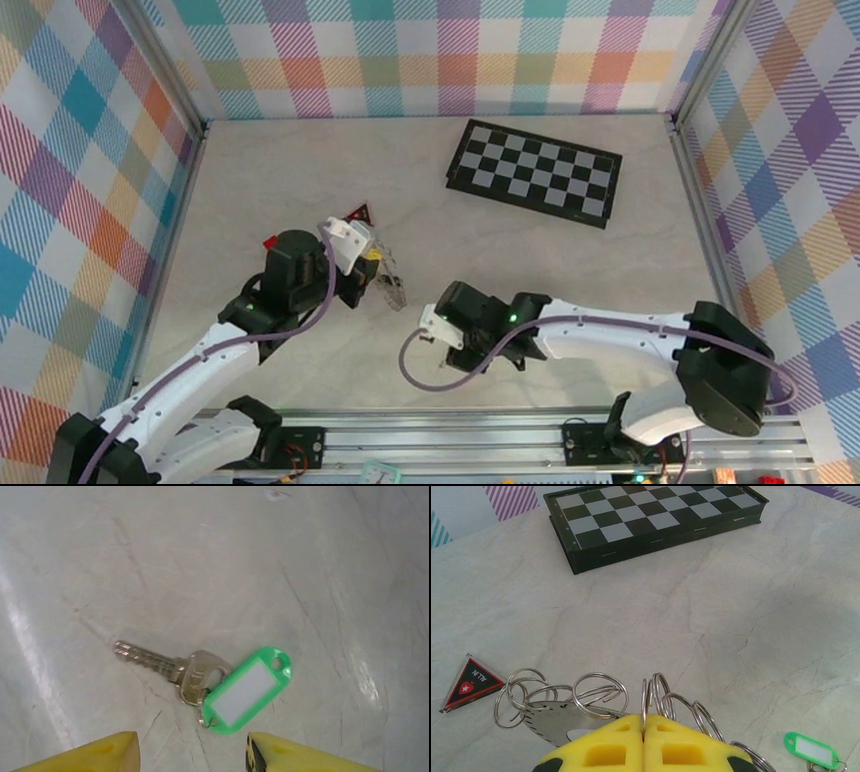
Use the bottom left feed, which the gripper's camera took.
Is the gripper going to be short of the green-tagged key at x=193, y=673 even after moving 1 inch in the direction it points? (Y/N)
Y.
